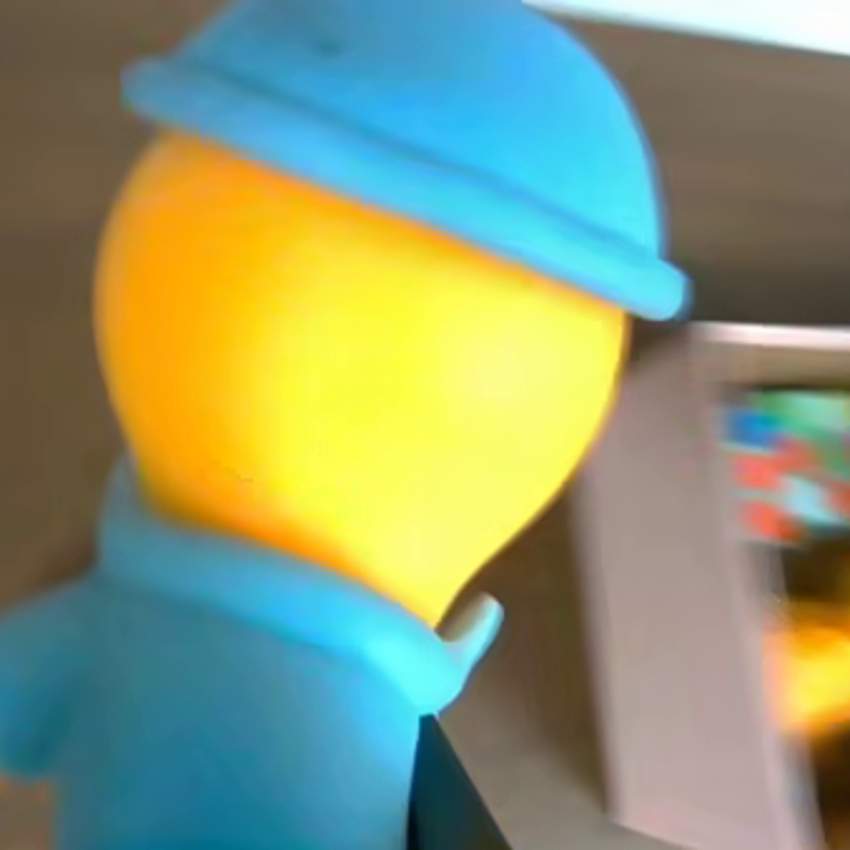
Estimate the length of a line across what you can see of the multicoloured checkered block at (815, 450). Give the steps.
Actual size ≈ 5.8 cm
Opposite edges: (806, 391), (828, 530)
Apparent size = sqrt((828 - 806)^2 + (530 - 391)^2) = 141 px
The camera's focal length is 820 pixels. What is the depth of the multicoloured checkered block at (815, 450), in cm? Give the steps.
Distance from the camera = focal length * actual size / apparent size = 820 * 5.8 / 141 = 33.7 cm
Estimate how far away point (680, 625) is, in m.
0.31
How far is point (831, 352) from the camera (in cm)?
29.8
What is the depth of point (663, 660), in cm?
31.8
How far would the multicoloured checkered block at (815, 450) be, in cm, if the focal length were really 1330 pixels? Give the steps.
Distance from the camera = focal length * actual size / apparent size = 1330 * 5.8 / 141 = 54.7 cm
